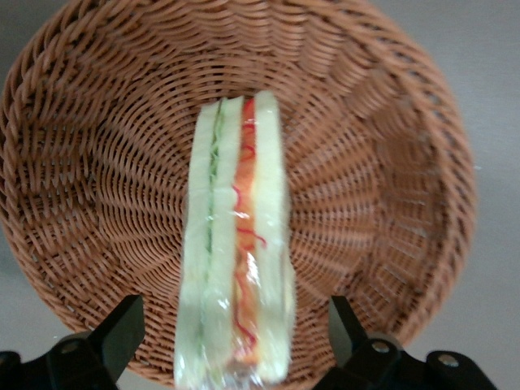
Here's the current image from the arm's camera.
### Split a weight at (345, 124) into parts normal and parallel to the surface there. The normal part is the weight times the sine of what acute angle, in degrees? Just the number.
80

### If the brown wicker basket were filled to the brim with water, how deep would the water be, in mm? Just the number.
43

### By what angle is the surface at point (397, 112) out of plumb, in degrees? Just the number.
29

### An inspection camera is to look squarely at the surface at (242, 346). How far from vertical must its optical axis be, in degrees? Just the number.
31

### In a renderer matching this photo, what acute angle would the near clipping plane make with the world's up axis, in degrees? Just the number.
68

